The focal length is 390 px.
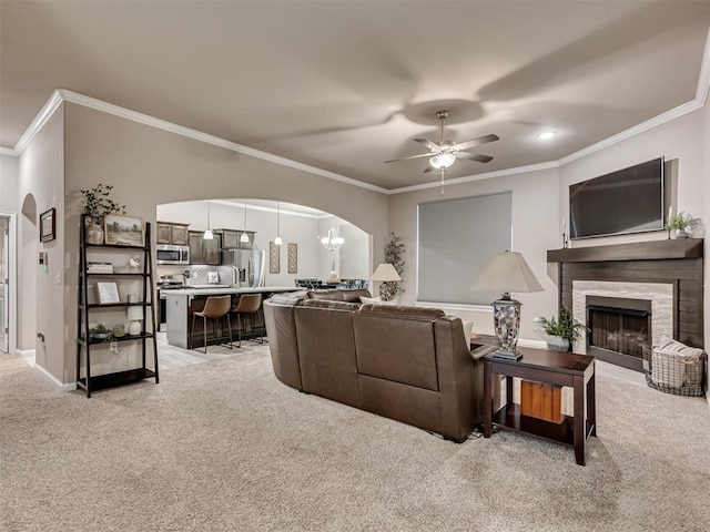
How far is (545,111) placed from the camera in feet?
13.8

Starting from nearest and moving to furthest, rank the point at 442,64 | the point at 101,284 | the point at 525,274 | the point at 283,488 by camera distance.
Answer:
the point at 283,488
the point at 525,274
the point at 442,64
the point at 101,284

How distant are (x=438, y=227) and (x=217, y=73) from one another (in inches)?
197

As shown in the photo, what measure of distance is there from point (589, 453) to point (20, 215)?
6998mm

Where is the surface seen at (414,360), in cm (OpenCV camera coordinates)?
(42, 68, 280)

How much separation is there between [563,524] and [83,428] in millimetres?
3221

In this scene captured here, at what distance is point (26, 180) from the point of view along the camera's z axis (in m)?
5.02

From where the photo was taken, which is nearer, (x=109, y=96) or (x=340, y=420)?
(x=340, y=420)

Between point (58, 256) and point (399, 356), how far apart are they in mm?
3583

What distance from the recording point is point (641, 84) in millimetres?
3621

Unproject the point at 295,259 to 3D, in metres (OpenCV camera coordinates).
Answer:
(-1.75, -0.18, 11.55)

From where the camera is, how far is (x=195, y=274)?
30.8 feet

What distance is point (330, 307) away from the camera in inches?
131

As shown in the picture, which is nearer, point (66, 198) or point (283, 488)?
point (283, 488)

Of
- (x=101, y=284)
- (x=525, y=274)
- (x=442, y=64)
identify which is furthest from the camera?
(x=101, y=284)

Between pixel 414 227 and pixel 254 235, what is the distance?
15.2 feet

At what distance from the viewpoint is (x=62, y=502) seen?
203 centimetres

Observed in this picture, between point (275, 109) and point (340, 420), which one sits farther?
point (275, 109)

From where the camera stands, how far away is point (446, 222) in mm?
7383

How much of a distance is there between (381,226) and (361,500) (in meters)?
6.27

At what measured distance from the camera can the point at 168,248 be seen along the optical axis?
863 cm

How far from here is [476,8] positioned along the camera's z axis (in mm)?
2588

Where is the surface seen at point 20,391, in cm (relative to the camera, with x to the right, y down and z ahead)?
(-326, 123, 383)
